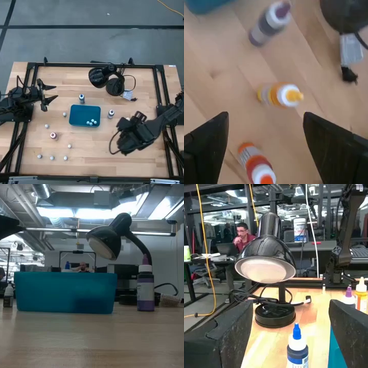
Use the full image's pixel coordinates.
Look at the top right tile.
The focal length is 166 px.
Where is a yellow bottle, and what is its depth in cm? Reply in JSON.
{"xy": [280, 95], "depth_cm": 21.3}
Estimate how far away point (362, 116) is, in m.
0.362
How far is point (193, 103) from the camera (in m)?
0.268
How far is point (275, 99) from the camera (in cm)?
22.7
